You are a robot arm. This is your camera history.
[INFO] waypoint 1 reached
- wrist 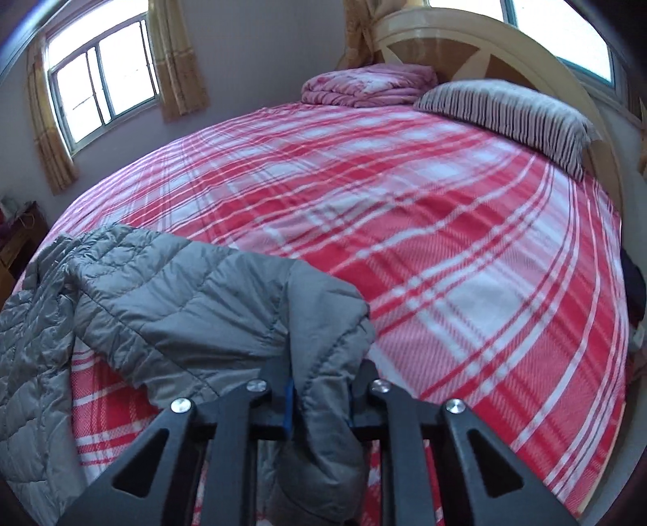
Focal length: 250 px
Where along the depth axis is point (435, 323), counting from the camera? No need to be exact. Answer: Approximately 14 centimetres.
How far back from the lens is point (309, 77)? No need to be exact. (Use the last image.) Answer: Approximately 166 centimetres.
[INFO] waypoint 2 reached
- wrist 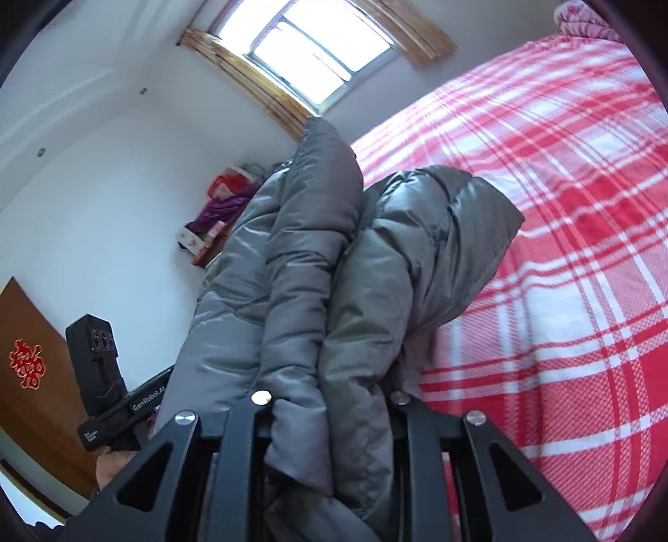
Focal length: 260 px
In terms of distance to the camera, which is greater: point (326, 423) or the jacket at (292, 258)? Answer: The jacket at (292, 258).
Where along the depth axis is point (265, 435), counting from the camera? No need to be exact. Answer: Approximately 7 centimetres.
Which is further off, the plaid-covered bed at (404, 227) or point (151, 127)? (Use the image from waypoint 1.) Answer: Point (151, 127).
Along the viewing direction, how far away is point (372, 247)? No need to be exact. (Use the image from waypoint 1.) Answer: Approximately 19 centimetres.
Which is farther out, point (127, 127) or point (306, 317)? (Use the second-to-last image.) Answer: Point (127, 127).
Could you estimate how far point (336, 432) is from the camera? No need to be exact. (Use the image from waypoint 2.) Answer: Approximately 7 centimetres.
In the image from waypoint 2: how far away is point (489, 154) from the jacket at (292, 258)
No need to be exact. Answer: Approximately 34 centimetres.
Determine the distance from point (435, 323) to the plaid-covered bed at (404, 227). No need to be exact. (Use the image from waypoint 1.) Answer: Approximately 10 centimetres.
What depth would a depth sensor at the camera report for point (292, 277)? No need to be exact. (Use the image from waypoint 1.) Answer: Approximately 14 centimetres.
